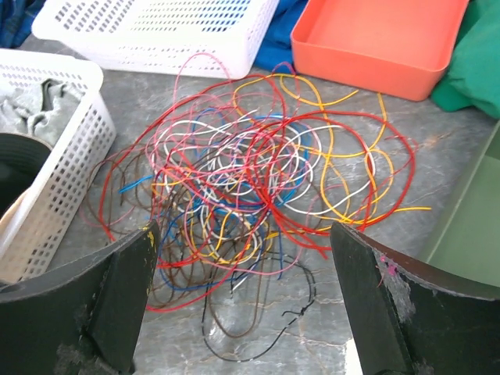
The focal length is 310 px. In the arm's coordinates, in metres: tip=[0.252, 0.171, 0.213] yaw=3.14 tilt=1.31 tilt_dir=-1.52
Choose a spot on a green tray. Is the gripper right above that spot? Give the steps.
Green tray: pixel (462, 246)
Going straight down, the gripper lands at: (286, 285)
Gap right in the picture: about 0.180 m
Gap up in the picture: about 0.031 m
Picture right, in the arm's axes = (cos(yaw), sin(yaw)) = (cos(3.14), sin(3.14)) = (-1.000, 0.002)
Picture up, in the arm's axes = (-sin(yaw), cos(yaw)) = (-0.002, -1.000)
Move = gap right * picture right + gap up * picture up = 0.180 * (-1.000, 0.002) + 0.031 * (-0.002, -1.000) = (-0.180, -0.031) m
Goal = tip + move = (0.252, 0.171) + (-0.180, -0.031) = (0.072, 0.140) m
Length of the move = sqrt((-0.180)^2 + (-0.031)^2) = 0.183 m
Lined up (within 0.02 m)? 0.183 >= 0.02, so no
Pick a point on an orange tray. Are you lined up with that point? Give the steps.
Orange tray: pixel (389, 47)
Going straight down, the gripper lands at: (286, 285)
Gap right in the picture: about 0.162 m
Gap up in the picture: about 0.306 m
Picture right, in the arm's axes = (cos(yaw), sin(yaw)) = (cos(3.14), sin(3.14)) = (-1.000, 0.002)
Picture up, in the arm's axes = (-sin(yaw), cos(yaw)) = (-0.002, -1.000)
Move = gap right * picture right + gap up * picture up = 0.162 * (-1.000, 0.002) + 0.306 * (-0.002, -1.000) = (-0.163, -0.306) m
Goal = tip + move = (0.252, 0.171) + (-0.163, -0.306) = (0.089, -0.135) m
Length of the move = sqrt((-0.163)^2 + (-0.306)^2) = 0.347 m
Lined up (within 0.02 m)? 0.347 >= 0.02, so no
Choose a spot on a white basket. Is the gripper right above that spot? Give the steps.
White basket: pixel (136, 35)
Going straight down, the gripper lands at: (286, 285)
Gap right in the picture: about -0.148 m
Gap up in the picture: about 0.275 m
Picture right, in the arm's axes = (cos(yaw), sin(yaw)) = (cos(3.14), sin(3.14)) = (-1.000, 0.002)
Picture up, in the arm's axes = (-sin(yaw), cos(yaw)) = (-0.002, -1.000)
Move = gap right * picture right + gap up * picture up = -0.148 * (-1.000, 0.002) + 0.275 * (-0.002, -1.000) = (0.147, -0.275) m
Goal = tip + move = (0.252, 0.171) + (0.147, -0.275) = (0.399, -0.104) m
Length of the move = sqrt(0.147^2 + (-0.275)^2) = 0.312 m
Lined up (within 0.02 m)? 0.312 >= 0.02, so no
